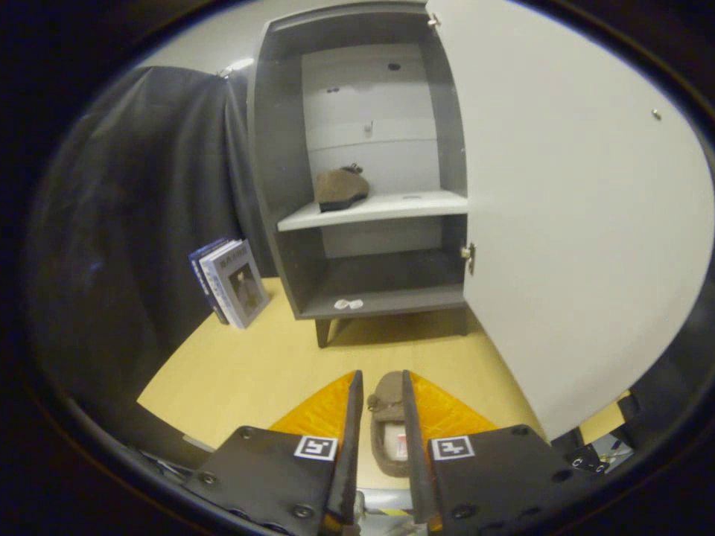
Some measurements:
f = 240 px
Question: What is the direct line distance between point 269,115 and point 393,252?
a: 21 in b: 10 in
Answer: a

Question: How far back from the lens is point 378,310?
a: 10 in b: 18 in
Answer: b

Question: Is point 393,252 or is point 220,356 the farther one from the camera?
a: point 220,356 b: point 393,252
Answer: b

Question: Straight-line distance, point 421,208 to point 220,356?
a: 25 in b: 41 in
Answer: a

Question: In terms of distance to the camera, which is greater: point 269,115 or point 511,193?
a: point 269,115 b: point 511,193
Answer: a

Question: How far away does point 232,248 sit from the point where this was shot?
a: 24 in b: 8 in c: 17 in d: 12 in
Answer: a

Question: Give the depth of point 421,208 relative to the camera.
a: 32 in b: 15 in
Answer: b

Question: Any idea how far point 378,310 is from point 511,193?
a: 5 in b: 8 in c: 13 in
Answer: c

